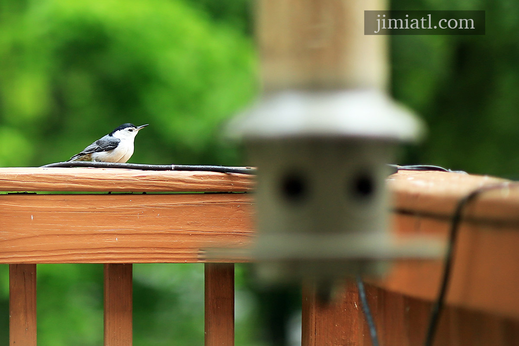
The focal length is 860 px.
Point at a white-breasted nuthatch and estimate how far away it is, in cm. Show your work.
Position in the image: (111, 145)
Edge pixels: (68, 160), (148, 124)
Apparent size = √((148 − 68)² + (160 − 124)²) = 88 px
Real size ≈ 12.7 cm
Depth = focal length × real size / apparent size = 860 × 12.7 / 88 = 124.1 cm
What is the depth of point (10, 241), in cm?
62.6
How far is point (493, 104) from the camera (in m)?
1.63
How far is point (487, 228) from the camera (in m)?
0.54
